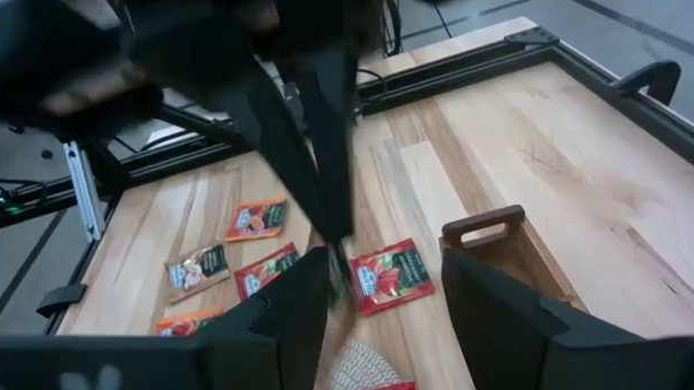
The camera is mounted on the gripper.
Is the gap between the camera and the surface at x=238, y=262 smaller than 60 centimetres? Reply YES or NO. YES.
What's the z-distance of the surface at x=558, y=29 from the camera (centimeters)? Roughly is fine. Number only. 231
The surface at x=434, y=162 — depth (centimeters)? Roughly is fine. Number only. 47
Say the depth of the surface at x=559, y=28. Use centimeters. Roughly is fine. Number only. 232
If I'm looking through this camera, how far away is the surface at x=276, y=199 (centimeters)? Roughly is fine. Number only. 49
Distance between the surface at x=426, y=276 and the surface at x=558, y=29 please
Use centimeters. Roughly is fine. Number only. 259
